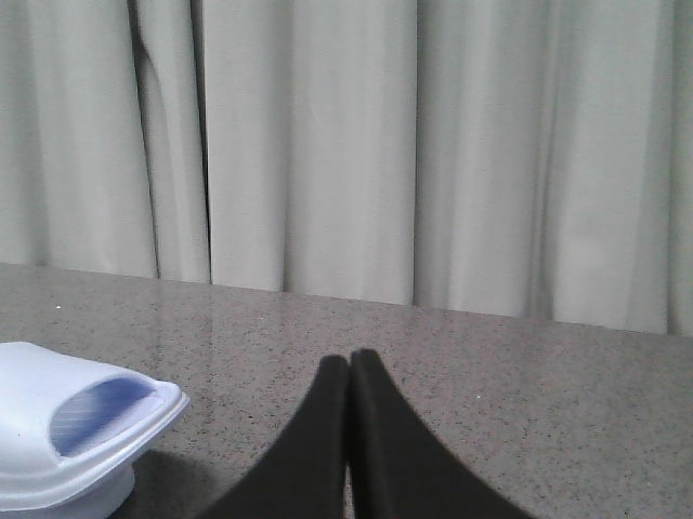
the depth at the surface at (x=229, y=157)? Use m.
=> ~0.64 meters.
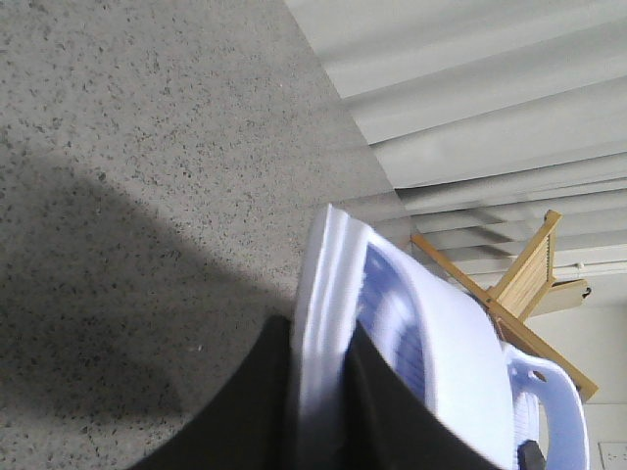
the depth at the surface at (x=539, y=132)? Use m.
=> ~0.73 meters.
